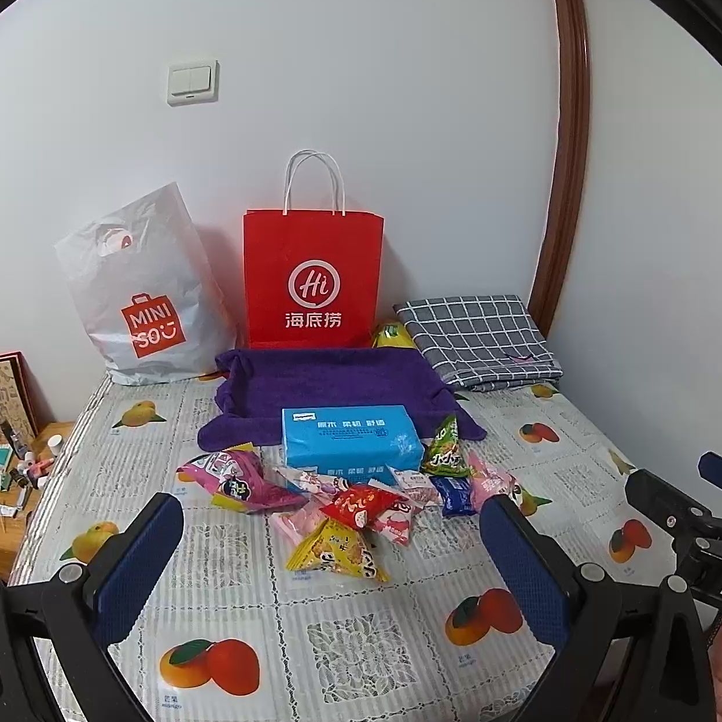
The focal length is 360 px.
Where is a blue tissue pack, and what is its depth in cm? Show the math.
Position in the image: (353, 443)
Edge pixels: (283, 448), (421, 444)
Span in pixels = sqrt((421 - 283)**2 + (448 - 444)**2) = 138 px
Actual span ~ 15.2 cm
Distance from the camera = focal length * actual span / span in pixels = 360 * 15.2 / 138 = 39.7 cm
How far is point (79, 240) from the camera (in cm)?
39.9
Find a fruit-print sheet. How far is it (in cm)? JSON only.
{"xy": [346, 660], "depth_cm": 23.0}
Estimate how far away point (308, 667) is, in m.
0.222
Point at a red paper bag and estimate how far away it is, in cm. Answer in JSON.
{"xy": [310, 263], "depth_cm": 54.2}
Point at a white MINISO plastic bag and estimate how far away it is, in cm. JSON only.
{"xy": [147, 299], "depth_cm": 47.9}
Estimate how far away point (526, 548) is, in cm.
7.8
